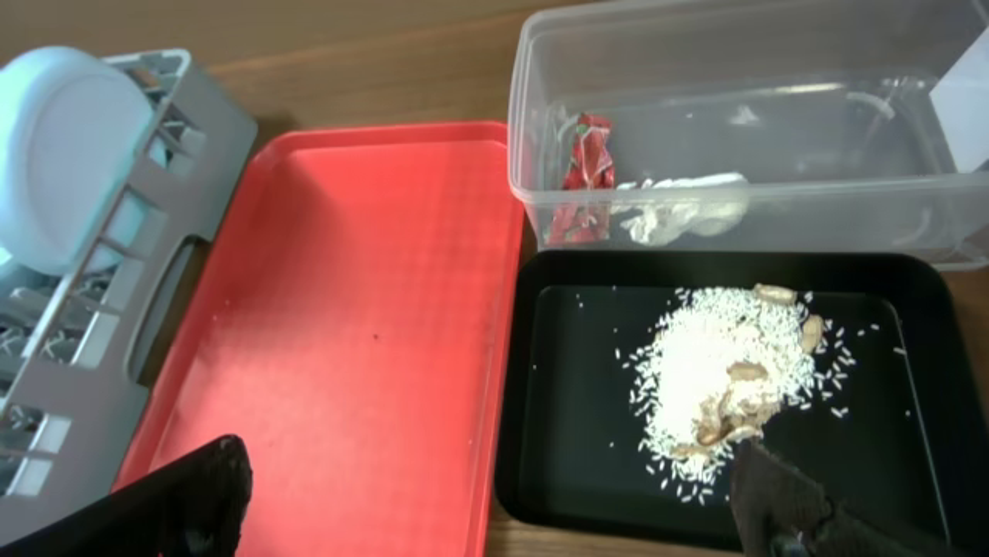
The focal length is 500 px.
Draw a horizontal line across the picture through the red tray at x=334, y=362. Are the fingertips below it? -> yes
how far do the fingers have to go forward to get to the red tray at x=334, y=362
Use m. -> 0.272 m
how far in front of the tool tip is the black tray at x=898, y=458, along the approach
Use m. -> 0.158 m
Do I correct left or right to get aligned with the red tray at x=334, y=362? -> left
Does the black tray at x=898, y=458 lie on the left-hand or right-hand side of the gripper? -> right
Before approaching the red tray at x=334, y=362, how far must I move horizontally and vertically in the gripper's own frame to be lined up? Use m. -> 0.129 m to the left, then 0.163 m down
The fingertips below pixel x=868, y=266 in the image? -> yes
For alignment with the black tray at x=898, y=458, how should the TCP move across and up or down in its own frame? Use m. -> 0.247 m to the right, then 0.153 m down
